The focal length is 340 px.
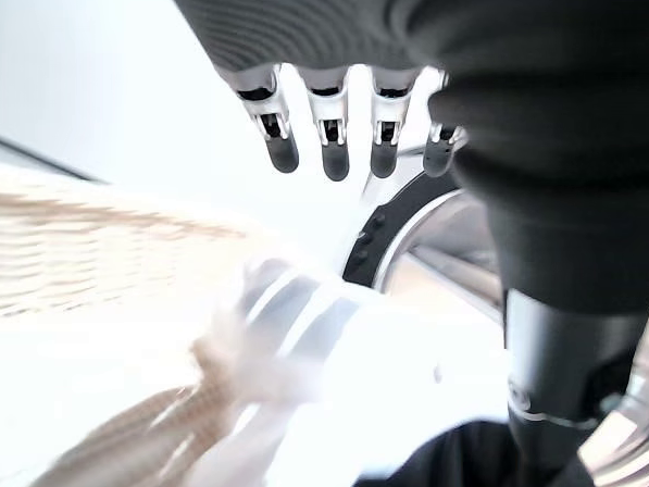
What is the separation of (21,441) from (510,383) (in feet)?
0.73

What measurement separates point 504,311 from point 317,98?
11.3cm

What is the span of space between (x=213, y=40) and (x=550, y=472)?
0.16m

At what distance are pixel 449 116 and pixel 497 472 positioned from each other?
113 millimetres

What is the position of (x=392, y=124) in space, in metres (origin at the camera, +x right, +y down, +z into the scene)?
(0.033, -0.056, 0.164)

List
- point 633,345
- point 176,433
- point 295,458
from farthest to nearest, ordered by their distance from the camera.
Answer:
point 176,433, point 295,458, point 633,345

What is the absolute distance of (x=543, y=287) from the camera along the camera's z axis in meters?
0.07

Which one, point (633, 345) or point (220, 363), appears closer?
point (633, 345)

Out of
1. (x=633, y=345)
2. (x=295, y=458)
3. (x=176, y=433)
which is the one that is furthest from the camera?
(x=176, y=433)

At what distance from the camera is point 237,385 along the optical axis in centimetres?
20.8

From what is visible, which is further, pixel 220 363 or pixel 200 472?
pixel 220 363

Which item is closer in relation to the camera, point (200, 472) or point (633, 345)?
point (633, 345)

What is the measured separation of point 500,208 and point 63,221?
26.6 cm

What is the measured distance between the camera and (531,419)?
0.09 meters

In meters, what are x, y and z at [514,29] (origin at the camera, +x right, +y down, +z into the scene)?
(0.027, -0.030, 0.049)

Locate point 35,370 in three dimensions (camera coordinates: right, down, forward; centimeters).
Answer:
(-17.1, 7.5, 20.6)

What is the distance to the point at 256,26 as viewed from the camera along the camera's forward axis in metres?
0.08

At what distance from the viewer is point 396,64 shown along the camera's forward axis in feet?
0.27

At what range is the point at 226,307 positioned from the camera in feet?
0.80

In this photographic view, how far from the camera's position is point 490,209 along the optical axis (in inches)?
2.73

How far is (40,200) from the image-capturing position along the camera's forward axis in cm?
22.5

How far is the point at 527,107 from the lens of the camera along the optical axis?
5.3cm
